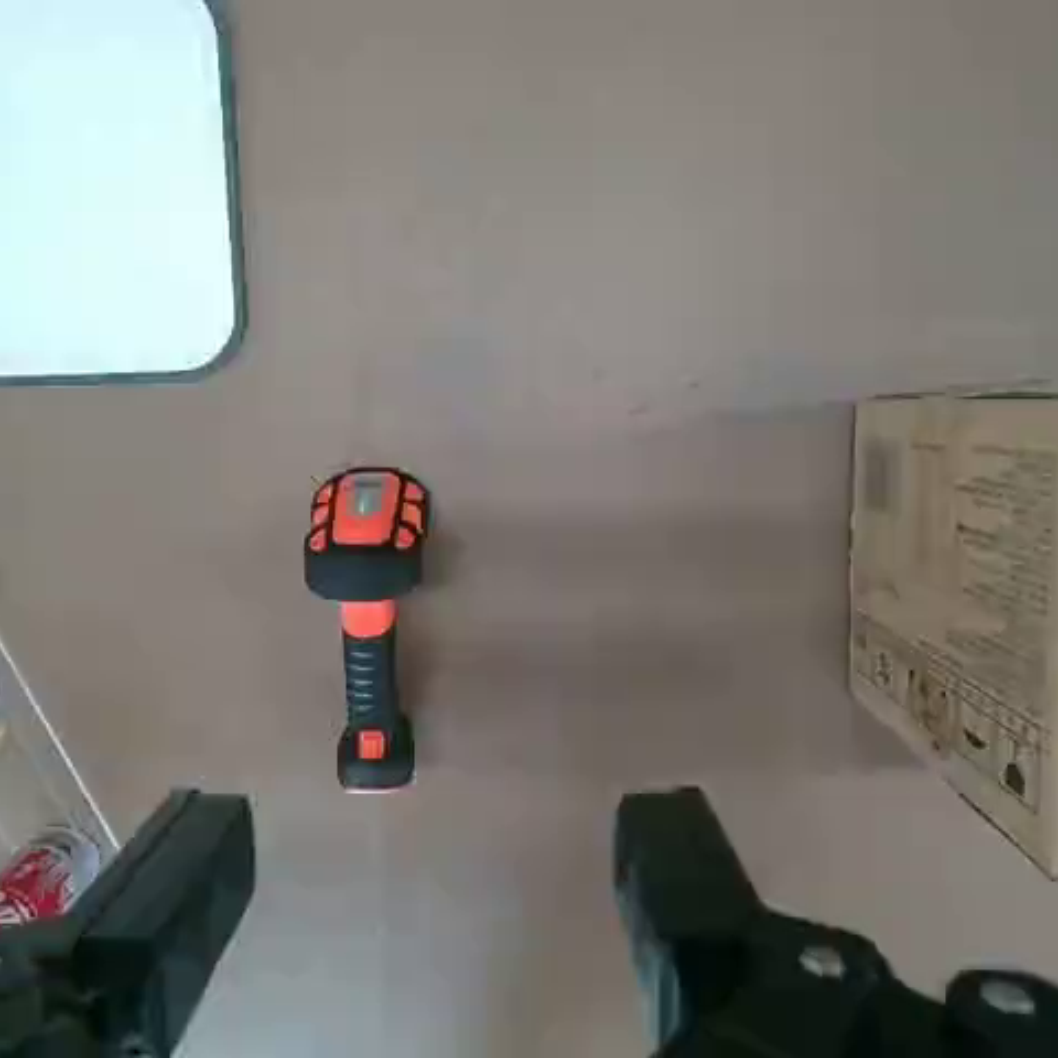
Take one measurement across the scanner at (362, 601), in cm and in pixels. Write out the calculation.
True size ≈ 20.1 cm
Opposite edges: (350, 792), (372, 469)
Apparent size = √((372 − 350)² + (792 − 469)²) = 324 px
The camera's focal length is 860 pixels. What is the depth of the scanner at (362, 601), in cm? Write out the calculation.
Depth = focal length × true size / apparent size = 860 × 20.1 / 324 = 53.4 cm
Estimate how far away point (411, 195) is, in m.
0.53
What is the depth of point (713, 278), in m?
0.54
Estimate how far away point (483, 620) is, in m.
0.58
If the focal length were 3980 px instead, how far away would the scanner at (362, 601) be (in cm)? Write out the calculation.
Depth = focal length × true size / apparent size = 3980 × 20.1 / 324 = 246.9 cm
